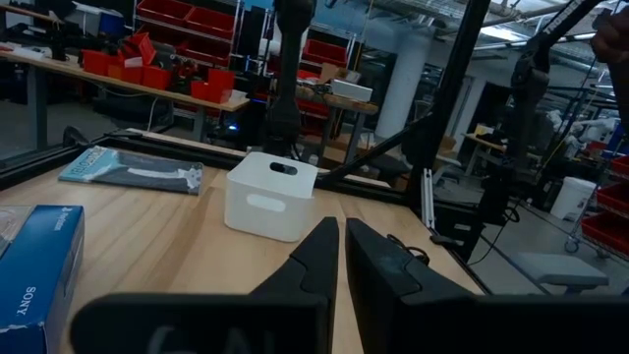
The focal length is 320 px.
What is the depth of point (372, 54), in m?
5.022
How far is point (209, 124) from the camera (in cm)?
256.1
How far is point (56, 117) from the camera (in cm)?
311.2
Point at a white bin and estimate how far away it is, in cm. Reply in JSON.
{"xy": [269, 195], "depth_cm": 50.9}
